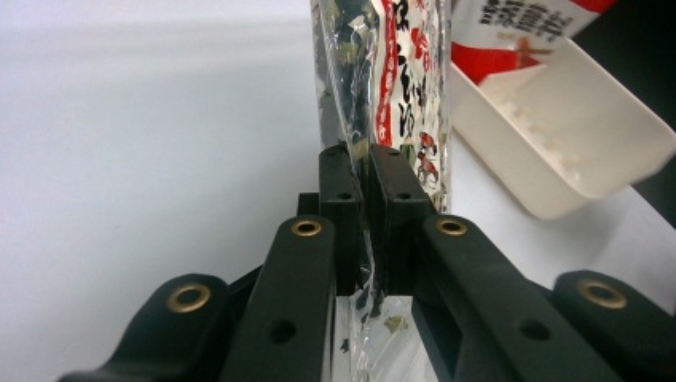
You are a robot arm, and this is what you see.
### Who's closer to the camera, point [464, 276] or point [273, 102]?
point [464, 276]

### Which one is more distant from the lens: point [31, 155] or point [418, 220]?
point [31, 155]

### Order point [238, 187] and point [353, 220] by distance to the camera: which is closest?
point [353, 220]

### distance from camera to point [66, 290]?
about 15.6 centimeters

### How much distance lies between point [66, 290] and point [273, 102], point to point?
about 17.8 centimeters

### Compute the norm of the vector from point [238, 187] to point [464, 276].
about 18.0 centimeters

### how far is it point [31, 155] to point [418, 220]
about 20.7 centimeters

